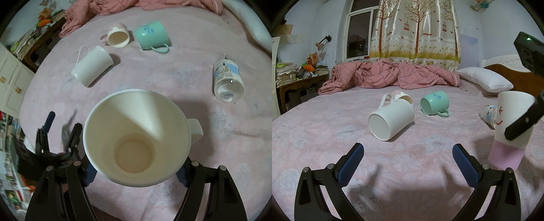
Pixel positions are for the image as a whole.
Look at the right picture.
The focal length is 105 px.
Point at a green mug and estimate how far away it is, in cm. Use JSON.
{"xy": [435, 103], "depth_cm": 37.6}
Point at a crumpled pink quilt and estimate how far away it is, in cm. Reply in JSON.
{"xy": [387, 74], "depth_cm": 94.9}
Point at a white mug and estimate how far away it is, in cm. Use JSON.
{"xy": [391, 118], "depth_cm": 22.9}
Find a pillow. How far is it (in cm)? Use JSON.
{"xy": [484, 79], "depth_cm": 69.9}
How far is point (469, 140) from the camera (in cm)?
23.5
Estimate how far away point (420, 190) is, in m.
0.122
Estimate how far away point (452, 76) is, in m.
1.075
